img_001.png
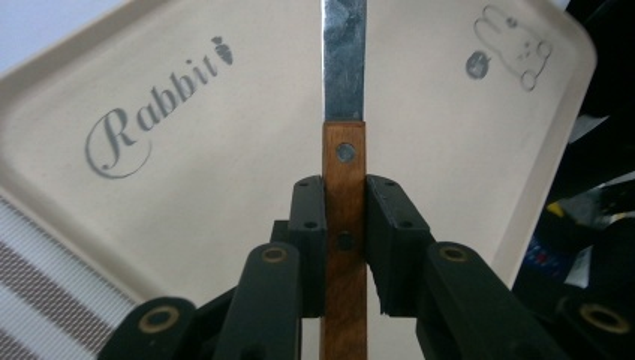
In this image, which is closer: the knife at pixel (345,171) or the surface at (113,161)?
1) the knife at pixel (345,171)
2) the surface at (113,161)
1

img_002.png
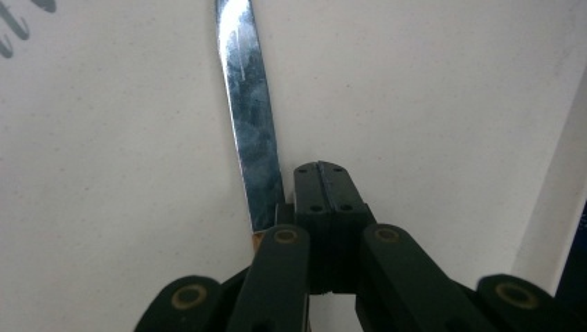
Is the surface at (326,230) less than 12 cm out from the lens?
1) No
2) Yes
2

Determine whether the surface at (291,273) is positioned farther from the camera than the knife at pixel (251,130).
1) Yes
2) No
2

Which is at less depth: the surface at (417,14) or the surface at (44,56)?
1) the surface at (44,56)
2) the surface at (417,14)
1

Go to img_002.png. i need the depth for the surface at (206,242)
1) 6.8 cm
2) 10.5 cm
2

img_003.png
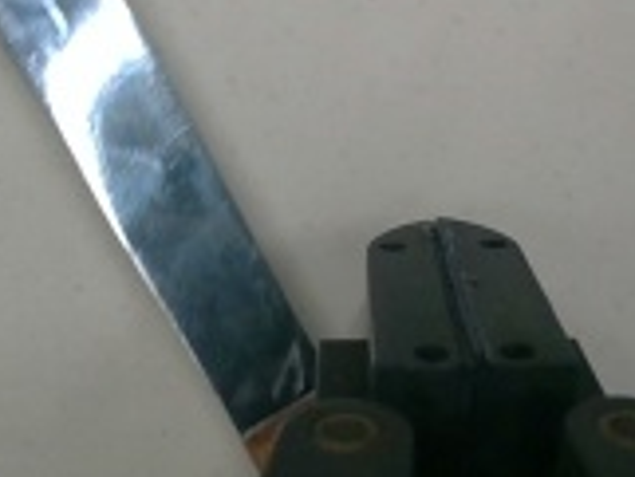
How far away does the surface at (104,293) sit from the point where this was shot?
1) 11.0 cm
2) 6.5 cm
1

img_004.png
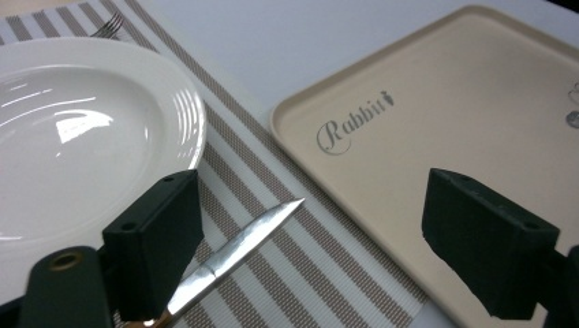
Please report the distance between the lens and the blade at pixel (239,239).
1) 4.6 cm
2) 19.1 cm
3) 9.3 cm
2

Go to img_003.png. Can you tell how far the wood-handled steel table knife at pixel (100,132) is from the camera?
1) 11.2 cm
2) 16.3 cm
1

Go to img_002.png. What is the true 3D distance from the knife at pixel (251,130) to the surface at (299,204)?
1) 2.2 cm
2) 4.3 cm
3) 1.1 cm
2

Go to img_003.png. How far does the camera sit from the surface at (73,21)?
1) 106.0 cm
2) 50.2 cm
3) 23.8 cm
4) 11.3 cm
4

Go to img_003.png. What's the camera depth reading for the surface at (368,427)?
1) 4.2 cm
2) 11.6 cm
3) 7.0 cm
3

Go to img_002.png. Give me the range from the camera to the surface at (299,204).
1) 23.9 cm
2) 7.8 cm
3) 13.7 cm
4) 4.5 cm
2

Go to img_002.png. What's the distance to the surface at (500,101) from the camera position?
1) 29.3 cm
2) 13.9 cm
2

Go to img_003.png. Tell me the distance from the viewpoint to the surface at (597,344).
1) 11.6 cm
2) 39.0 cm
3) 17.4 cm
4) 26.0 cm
1

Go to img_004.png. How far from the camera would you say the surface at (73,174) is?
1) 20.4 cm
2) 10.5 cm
1

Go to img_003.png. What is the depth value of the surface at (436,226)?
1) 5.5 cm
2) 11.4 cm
2

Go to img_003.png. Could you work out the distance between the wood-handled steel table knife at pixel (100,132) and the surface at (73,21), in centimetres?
1.5 cm.

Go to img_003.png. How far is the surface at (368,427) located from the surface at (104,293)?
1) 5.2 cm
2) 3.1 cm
1

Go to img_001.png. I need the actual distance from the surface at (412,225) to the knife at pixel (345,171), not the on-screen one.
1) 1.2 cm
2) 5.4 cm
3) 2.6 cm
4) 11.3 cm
3

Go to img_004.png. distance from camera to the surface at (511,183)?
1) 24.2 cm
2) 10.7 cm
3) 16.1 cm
1

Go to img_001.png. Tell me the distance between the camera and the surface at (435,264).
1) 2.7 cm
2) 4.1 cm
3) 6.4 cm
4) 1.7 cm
3

